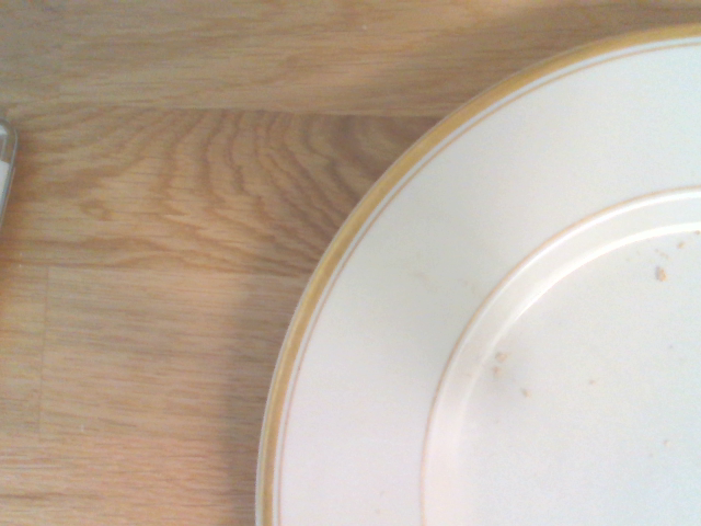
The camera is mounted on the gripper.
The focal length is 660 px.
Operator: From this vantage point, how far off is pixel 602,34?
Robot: 8.0 inches
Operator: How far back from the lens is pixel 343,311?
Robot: 7.1 inches
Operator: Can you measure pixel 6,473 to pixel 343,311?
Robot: 4.7 inches
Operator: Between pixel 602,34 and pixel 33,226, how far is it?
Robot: 7.3 inches
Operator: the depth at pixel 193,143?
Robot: 8.2 inches
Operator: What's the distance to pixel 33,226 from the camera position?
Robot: 8.2 inches
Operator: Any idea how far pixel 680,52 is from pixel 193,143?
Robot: 5.5 inches
